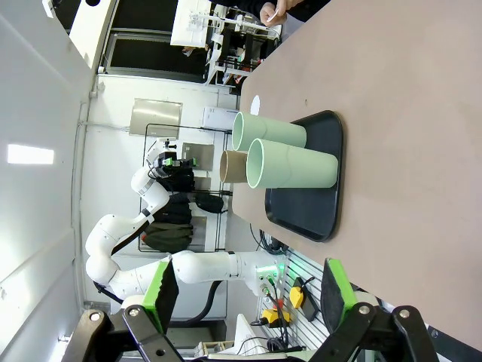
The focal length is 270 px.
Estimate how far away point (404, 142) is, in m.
0.342
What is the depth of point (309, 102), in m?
0.609
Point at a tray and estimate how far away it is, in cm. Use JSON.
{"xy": [306, 211], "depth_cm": 60.0}
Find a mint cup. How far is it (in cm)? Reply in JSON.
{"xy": [276, 165], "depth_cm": 44.2}
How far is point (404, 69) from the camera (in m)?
0.333
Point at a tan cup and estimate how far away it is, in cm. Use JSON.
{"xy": [233, 161], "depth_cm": 66.1}
